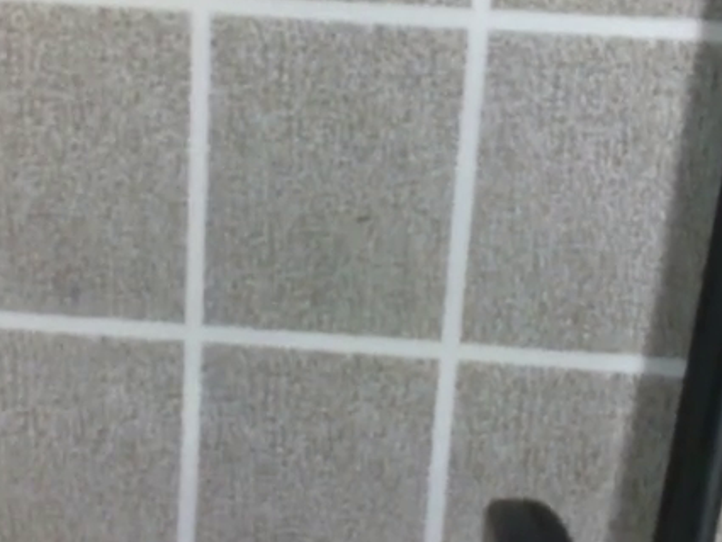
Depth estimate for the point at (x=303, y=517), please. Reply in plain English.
Roughly 16.3 cm from the viewpoint.

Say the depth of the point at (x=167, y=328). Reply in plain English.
I'd estimate 15.9 cm.

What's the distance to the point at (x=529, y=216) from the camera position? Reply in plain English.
Its depth is about 15.3 cm.

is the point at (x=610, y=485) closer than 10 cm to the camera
no

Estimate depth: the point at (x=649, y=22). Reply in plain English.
The point at (x=649, y=22) sits about 14.7 cm away.

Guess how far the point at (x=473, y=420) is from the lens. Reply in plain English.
Looks like 15.9 cm.

